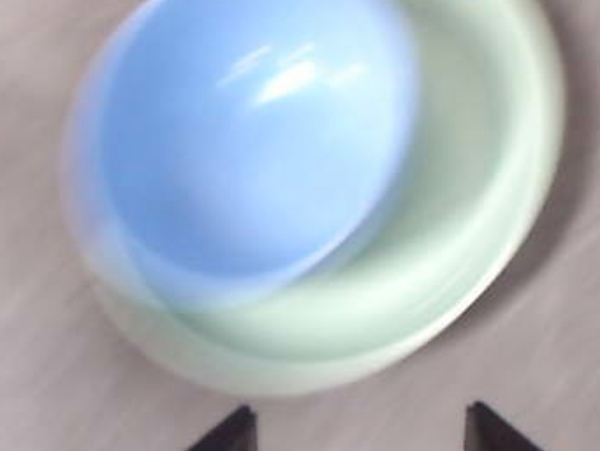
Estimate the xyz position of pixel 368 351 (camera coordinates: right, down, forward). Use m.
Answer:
(0.025, 0.046, 0.285)

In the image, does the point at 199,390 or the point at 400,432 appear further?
the point at 199,390

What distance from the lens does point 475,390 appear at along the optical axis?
28.1cm

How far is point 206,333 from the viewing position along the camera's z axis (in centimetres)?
33.8

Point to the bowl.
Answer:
[247,118]

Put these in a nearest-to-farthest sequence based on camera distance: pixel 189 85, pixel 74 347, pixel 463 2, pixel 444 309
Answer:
pixel 444 309 < pixel 463 2 < pixel 189 85 < pixel 74 347

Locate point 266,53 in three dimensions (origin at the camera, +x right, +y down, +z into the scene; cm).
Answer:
(-1.4, -7.2, 33.5)

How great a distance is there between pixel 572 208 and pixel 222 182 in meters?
0.14

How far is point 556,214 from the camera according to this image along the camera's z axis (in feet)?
0.94

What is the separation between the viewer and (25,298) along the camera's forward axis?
15.14 inches

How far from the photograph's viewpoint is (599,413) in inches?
10.23

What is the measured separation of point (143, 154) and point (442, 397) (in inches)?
6.09

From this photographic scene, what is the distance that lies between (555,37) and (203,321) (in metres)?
0.18

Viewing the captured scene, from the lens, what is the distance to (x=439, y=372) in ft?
0.95

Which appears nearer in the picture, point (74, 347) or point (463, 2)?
point (463, 2)

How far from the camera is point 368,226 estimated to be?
11.97 inches

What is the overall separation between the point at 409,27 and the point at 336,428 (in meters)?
0.17

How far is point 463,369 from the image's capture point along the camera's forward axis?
0.936ft
